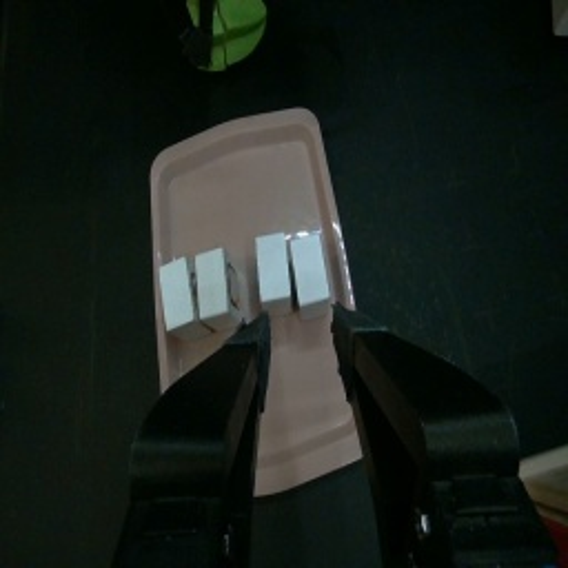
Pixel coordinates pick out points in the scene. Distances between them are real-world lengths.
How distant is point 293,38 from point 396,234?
7.17 inches

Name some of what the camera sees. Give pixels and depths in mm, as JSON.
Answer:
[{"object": "tray", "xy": [245, 200], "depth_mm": 296}]

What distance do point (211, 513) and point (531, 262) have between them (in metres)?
0.28

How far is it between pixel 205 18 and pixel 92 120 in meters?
0.14

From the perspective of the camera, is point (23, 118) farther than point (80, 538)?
Yes

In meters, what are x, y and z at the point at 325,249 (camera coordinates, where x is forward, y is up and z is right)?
(0.278, 0.019, 0.031)

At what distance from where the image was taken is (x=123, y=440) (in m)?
0.25

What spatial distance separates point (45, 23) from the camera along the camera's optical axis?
14.97 inches

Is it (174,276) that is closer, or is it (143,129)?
(174,276)

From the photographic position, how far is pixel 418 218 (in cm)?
27.7

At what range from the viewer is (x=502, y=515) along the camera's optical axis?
0.217 feet

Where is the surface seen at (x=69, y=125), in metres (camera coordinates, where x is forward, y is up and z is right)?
(0.337, 0.115, -0.211)

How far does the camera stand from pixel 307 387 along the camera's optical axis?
0.826 feet

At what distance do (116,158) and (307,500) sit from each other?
0.27 meters

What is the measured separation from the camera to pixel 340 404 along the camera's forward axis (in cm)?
24.6

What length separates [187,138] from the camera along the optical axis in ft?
1.05

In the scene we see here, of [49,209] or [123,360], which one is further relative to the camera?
[49,209]

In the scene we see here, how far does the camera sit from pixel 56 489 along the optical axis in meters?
0.25
